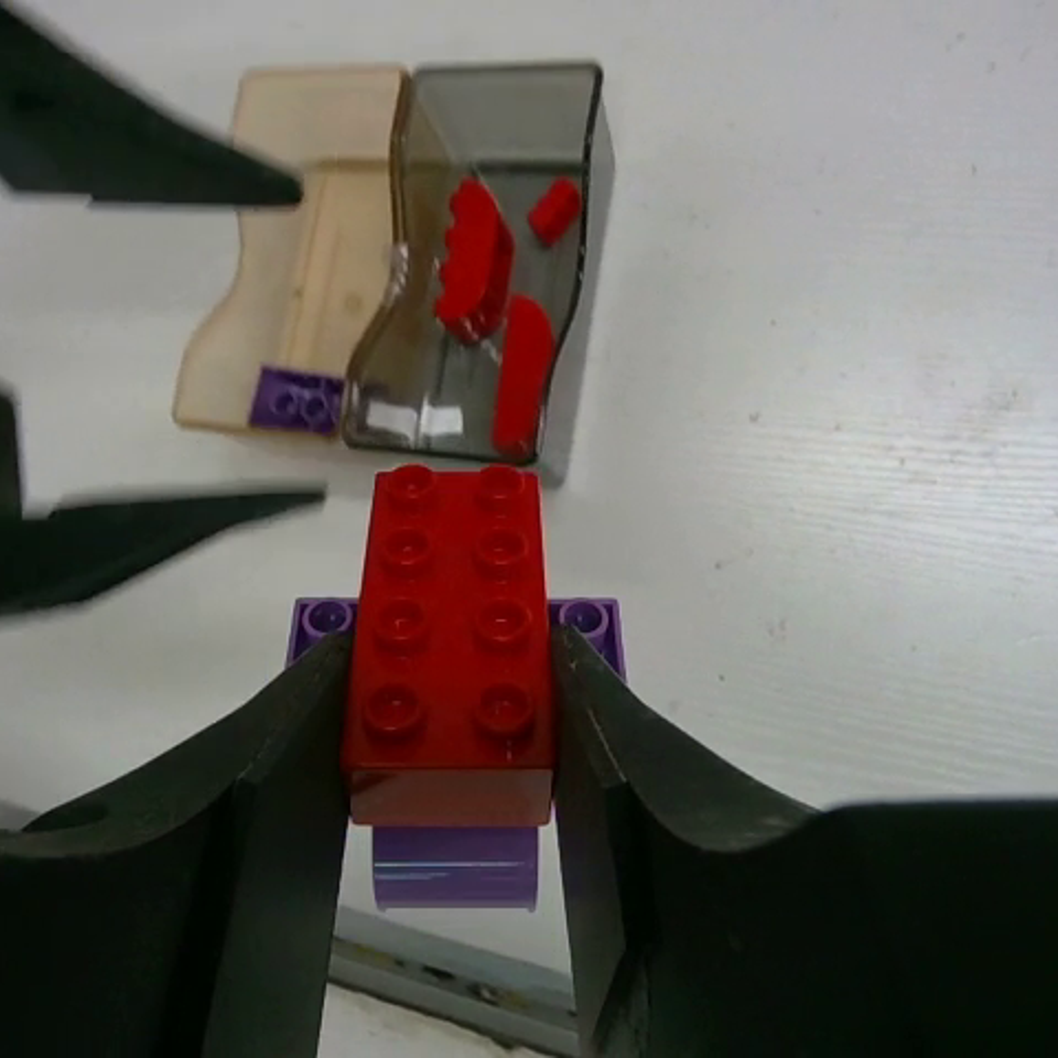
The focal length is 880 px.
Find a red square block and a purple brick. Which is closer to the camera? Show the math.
Red square block: pixel (448, 728), depth ≈ 12.8 cm
Purple brick: pixel (300, 402), depth ≈ 40.1 cm
Comparison: 12.8 < 40.1
Answer: red square block
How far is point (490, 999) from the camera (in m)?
0.360
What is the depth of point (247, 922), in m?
0.077
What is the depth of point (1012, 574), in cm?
32.4
